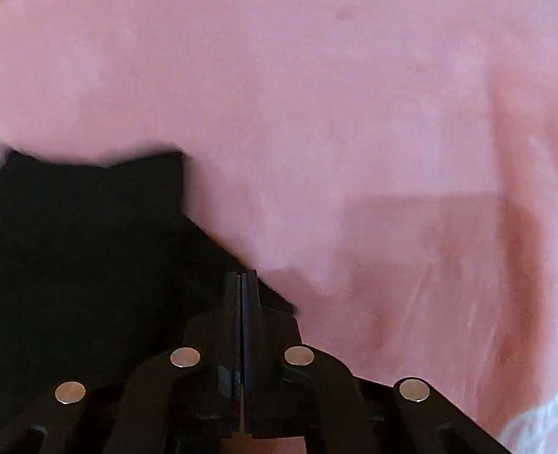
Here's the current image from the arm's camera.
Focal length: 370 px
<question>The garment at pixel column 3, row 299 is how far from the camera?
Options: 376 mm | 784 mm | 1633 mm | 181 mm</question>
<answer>181 mm</answer>
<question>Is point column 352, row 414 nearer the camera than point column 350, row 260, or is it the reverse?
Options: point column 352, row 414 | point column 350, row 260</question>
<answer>point column 352, row 414</answer>
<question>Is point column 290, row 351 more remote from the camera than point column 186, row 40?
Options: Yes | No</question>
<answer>No</answer>
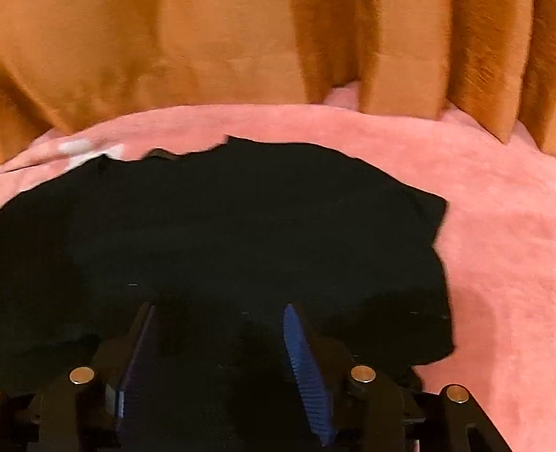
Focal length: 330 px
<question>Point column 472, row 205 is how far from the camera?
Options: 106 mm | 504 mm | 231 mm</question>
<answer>231 mm</answer>
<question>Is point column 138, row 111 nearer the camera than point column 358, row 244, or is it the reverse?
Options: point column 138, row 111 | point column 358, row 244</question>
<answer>point column 358, row 244</answer>
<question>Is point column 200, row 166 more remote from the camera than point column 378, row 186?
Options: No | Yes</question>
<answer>Yes</answer>
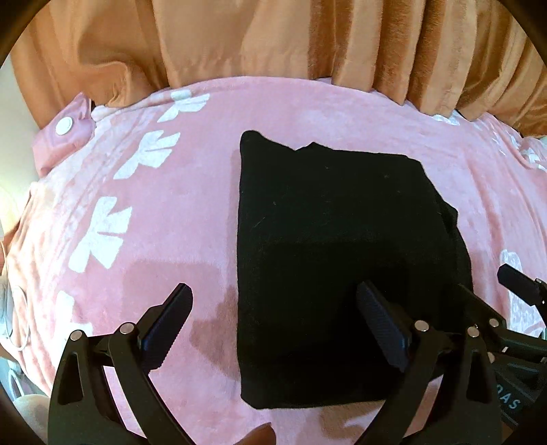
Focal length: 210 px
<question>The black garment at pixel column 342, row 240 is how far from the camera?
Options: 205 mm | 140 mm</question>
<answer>140 mm</answer>
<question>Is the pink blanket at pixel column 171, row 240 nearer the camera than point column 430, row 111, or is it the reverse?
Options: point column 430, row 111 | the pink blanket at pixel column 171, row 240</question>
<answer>the pink blanket at pixel column 171, row 240</answer>
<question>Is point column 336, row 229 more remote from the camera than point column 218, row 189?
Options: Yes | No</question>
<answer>No</answer>
